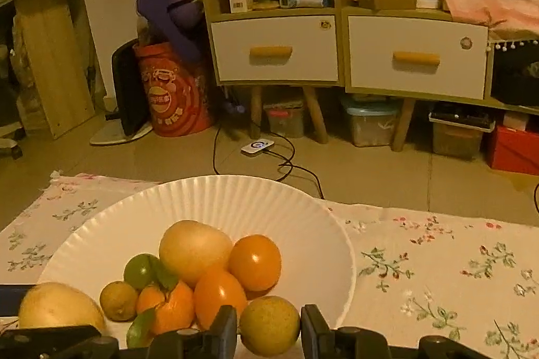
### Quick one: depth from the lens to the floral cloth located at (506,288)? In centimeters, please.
23.6cm

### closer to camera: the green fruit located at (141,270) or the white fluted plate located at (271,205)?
The green fruit

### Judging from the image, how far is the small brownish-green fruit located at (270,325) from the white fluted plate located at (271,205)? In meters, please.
0.160m

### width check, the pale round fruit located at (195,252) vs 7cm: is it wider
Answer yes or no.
No

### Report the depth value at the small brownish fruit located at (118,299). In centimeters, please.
23.1cm

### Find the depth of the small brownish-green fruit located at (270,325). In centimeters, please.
14.3cm

